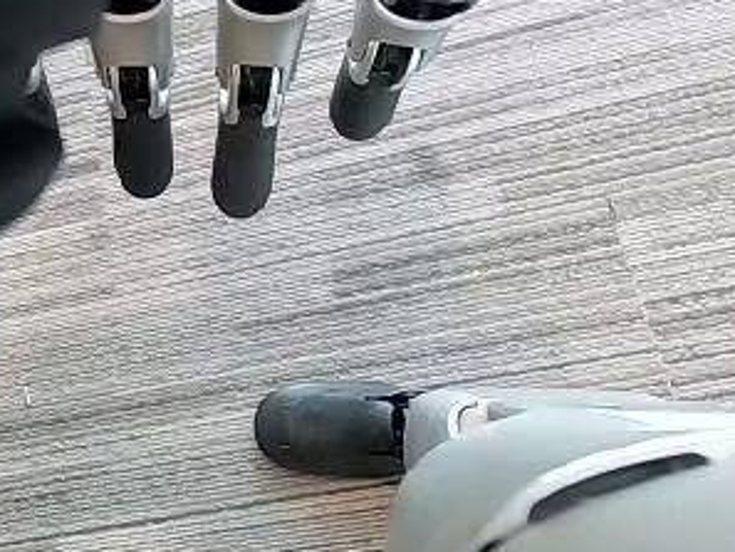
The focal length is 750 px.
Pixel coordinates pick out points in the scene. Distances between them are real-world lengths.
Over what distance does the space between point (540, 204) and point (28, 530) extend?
45.1cm

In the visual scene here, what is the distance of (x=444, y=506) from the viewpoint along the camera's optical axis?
0.185m

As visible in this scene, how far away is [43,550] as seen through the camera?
1.770 feet

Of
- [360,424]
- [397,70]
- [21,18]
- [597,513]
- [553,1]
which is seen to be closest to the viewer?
[21,18]

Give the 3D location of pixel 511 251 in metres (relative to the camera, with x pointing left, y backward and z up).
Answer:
(-0.098, -0.572, 0.019)

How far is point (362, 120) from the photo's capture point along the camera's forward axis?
183 millimetres

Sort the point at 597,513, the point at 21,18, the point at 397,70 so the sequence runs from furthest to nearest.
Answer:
the point at 397,70 → the point at 597,513 → the point at 21,18

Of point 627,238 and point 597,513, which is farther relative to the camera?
point 627,238

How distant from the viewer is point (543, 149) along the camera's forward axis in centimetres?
58.5

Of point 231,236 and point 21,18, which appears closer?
point 21,18

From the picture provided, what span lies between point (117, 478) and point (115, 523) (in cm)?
3.1

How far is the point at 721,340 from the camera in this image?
0.558 m

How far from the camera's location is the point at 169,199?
587 mm

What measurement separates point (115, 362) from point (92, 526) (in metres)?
0.120

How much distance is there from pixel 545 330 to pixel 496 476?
394mm

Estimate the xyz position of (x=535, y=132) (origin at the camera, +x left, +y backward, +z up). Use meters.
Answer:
(-0.120, -0.588, 0.107)

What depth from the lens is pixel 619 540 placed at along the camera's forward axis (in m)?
0.125

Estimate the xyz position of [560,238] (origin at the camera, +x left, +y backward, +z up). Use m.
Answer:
(-0.131, -0.573, 0.028)

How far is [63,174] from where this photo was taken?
23.30 inches

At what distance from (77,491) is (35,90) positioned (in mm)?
558

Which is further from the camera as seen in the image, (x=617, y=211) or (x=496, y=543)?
(x=617, y=211)

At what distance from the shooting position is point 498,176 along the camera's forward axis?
0.582 meters

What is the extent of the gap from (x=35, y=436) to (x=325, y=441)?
8.94 inches
